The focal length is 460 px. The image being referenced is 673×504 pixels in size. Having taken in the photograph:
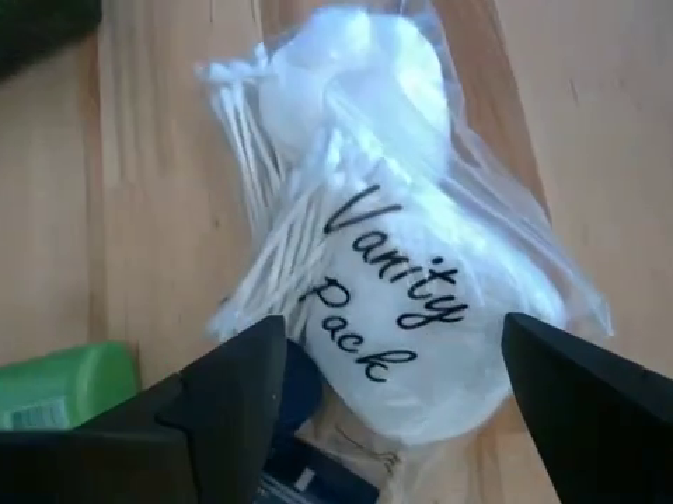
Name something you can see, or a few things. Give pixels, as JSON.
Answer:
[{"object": "clear packet", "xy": [391, 303]}]

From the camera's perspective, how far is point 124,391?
0.565ft

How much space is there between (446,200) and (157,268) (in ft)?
0.397

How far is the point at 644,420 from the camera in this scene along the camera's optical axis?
5.9cm

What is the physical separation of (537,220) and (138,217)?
6.17 inches

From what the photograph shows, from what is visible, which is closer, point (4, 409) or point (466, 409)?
point (466, 409)

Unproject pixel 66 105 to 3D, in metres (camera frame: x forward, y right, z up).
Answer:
(0.223, -0.130, 0.070)

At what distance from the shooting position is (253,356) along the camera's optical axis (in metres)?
0.082

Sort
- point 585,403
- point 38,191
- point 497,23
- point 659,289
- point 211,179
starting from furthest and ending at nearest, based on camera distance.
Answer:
point 38,191 → point 211,179 → point 497,23 → point 659,289 → point 585,403

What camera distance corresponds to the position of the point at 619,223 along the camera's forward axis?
0.416 ft

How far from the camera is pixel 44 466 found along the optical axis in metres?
0.036

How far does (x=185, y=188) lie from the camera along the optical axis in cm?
18.8

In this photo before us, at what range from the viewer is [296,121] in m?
0.144

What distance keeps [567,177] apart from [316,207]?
0.251 ft

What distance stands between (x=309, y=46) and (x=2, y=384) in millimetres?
166

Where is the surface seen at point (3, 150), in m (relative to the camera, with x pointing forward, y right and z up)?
(0.236, -0.168, 0.051)

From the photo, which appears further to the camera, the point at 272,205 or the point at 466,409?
the point at 272,205

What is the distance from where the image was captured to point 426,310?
121 mm
